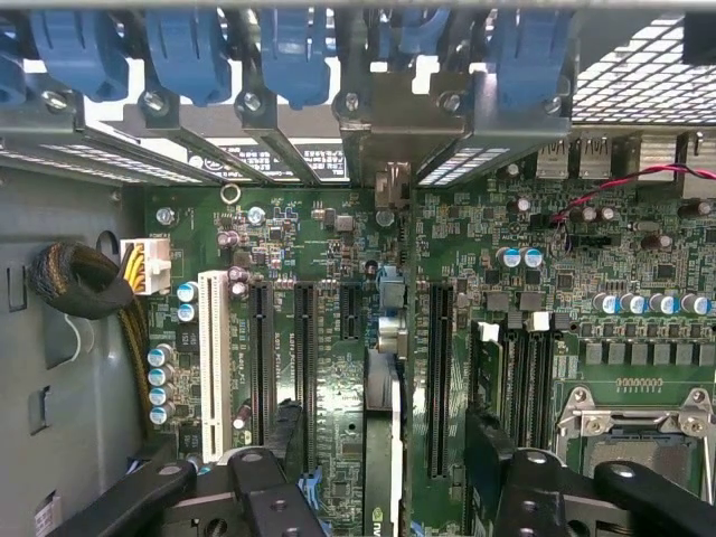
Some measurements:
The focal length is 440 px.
Prompt: Please tell me the depth of the gpu at (380, 393) as seen from the camera. Reply in plain English.
Response: The gpu at (380, 393) sits 13.6 centimeters from the camera.

Prompt: Would you say the spot at pixel (618, 309) sits under 43 centimeters away from the camera?
Response: Yes

Prompt: What's the range from the camera to the motherboard at (537, 326)? Reply in plain English.
Response: Measured from the camera, the motherboard at (537, 326) is 18.5 centimeters away.

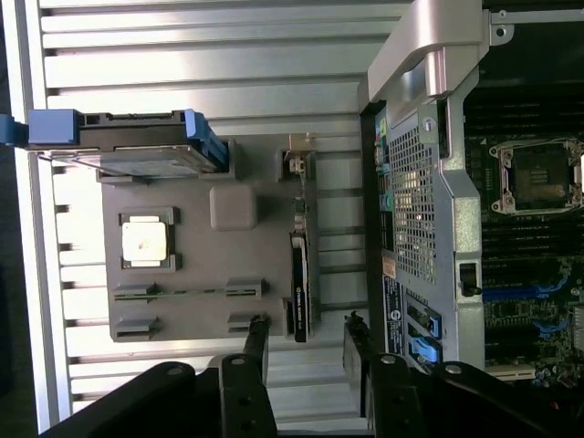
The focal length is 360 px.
Prompt: Please tell me the depth of the gpu at (300, 275) as seen from the camera. Reply in plain English.
Response: The gpu at (300, 275) sits 29.6 centimeters from the camera.

Prompt: Would you say the spot at pixel (530, 323) sits under 70 centimeters away from the camera?
Response: Yes

Prompt: What's the range from the camera to the spot at pixel (226, 107)? Reply in plain English.
Response: Measured from the camera, the spot at pixel (226, 107) is 37.1 centimeters away.

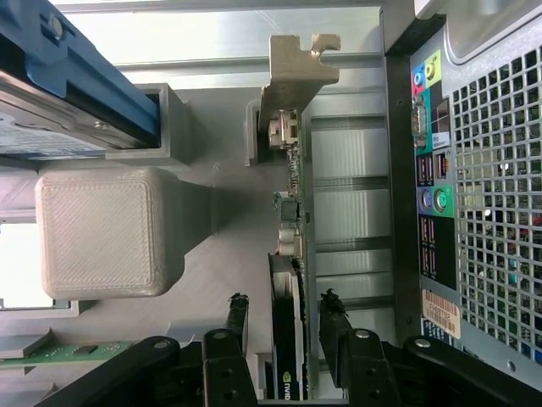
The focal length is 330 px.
Prompt: Please tell me the depth of the bracket at (298, 73) as seen from the camera. Reply in plain English.
Response: The bracket at (298, 73) sits 8.9 centimeters from the camera.

Prompt: Would you say the spot at pixel (340, 314) sits under 30 centimeters away from the camera?
Response: Yes

Prompt: What's the range from the camera to the spot at pixel (329, 164)? Reply in plain English.
Response: Measured from the camera, the spot at pixel (329, 164) is 21.7 centimeters away.

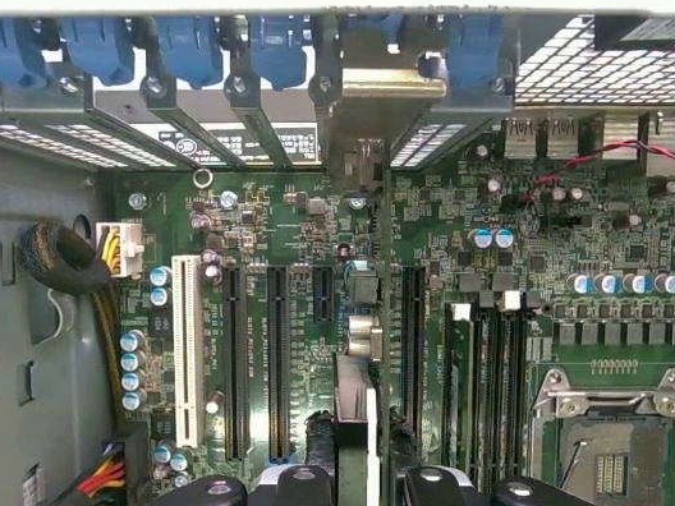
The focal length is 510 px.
Prompt: Please tell me the depth of the CPU socket at (611, 445) as seen from the camera. Reply in plain English.
Response: The CPU socket at (611, 445) sits 23.3 centimeters from the camera.

Prompt: Would you say the spot at pixel (656, 191) sits under 50 centimeters away from the camera?
Response: Yes

Prompt: What's the range from the camera to the spot at pixel (394, 58)? Reply in plain English.
Response: Measured from the camera, the spot at pixel (394, 58) is 11.9 centimeters away.

